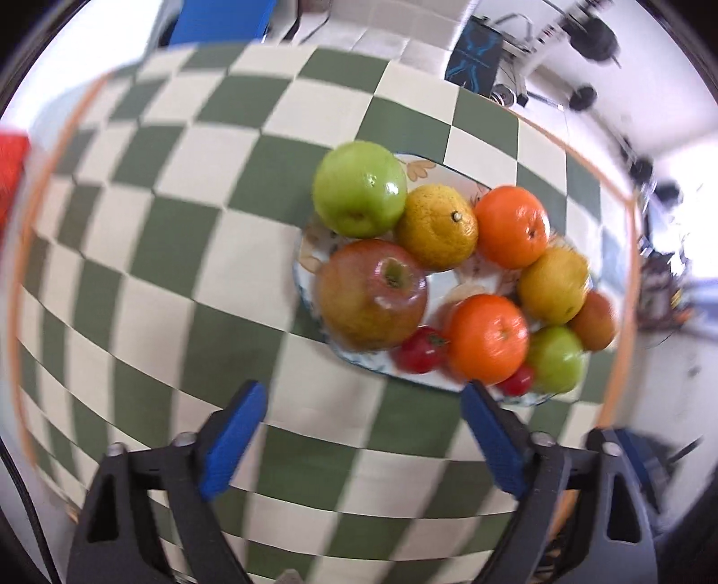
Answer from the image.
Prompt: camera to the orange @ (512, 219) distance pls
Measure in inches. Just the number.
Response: 6.6

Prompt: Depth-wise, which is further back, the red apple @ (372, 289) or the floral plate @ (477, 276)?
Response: floral plate

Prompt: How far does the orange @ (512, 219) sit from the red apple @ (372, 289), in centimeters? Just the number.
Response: 11.5

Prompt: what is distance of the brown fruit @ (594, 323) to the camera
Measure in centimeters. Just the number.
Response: 17.9

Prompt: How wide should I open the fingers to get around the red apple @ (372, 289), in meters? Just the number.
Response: 0.067

